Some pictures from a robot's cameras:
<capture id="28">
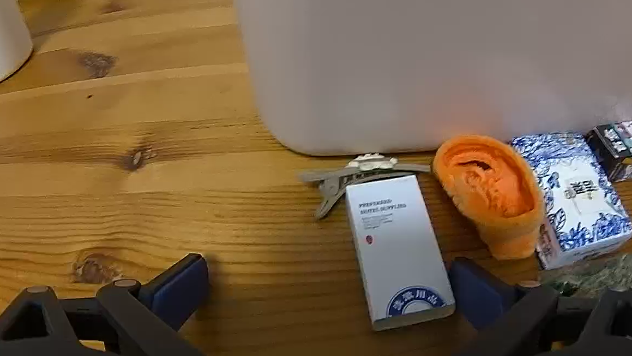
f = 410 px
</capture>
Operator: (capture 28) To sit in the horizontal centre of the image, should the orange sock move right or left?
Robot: Left
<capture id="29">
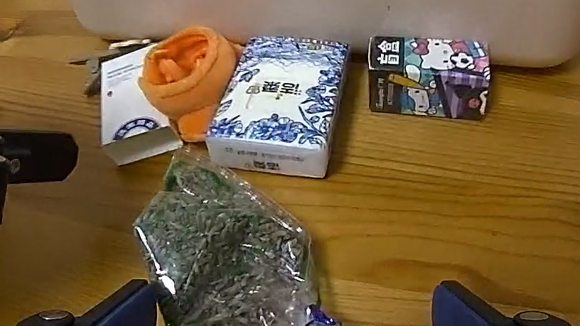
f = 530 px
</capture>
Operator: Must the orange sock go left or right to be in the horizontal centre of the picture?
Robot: Right
